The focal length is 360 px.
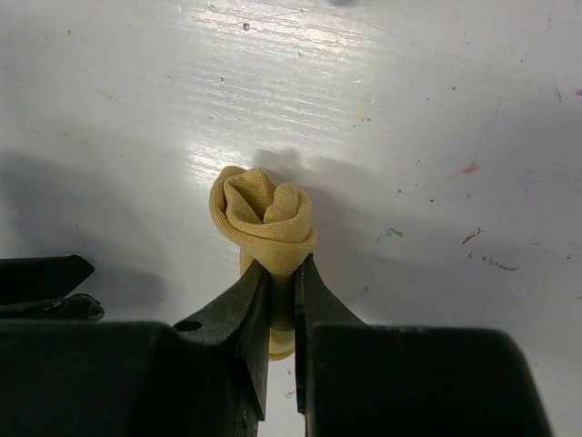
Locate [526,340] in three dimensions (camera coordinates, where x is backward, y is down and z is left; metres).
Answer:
(-0.148, 0.052, -0.096)

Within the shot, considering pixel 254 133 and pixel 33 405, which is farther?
pixel 254 133

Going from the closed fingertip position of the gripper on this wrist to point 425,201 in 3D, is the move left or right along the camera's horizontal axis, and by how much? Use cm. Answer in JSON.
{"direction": "right", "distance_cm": 5.6}

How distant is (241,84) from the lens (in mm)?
149

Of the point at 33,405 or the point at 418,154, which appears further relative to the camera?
the point at 418,154

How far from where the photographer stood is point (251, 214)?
13.1 centimetres

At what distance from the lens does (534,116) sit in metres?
0.124

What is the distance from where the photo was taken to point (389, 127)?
0.454 feet

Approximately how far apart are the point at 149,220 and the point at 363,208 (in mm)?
108

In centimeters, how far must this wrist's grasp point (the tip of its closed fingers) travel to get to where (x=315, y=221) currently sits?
2.2

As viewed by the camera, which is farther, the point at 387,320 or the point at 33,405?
the point at 387,320

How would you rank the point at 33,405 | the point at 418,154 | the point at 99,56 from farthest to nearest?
the point at 99,56
the point at 418,154
the point at 33,405

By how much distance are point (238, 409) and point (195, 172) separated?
122 mm

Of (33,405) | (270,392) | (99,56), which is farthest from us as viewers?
(99,56)

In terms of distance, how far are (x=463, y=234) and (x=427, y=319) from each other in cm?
4.2

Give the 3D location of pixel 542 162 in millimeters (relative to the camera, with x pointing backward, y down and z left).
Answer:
(-128, -20, -88)

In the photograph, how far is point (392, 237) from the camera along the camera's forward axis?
0.495 ft

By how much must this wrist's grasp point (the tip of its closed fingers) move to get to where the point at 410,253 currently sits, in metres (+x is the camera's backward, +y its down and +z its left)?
(-0.002, -0.003, -0.053)

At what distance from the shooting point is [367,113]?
13.9cm

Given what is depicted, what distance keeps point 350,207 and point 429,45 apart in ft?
0.220

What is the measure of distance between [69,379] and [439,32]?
0.461 feet

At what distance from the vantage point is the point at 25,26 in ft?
0.552

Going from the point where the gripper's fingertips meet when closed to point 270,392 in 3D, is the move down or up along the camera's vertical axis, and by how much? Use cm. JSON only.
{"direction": "down", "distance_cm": 2.9}

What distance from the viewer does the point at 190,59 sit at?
151 millimetres

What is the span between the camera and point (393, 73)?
0.434 feet

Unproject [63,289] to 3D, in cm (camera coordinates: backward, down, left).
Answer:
(-19.1, 3.9, 12.7)
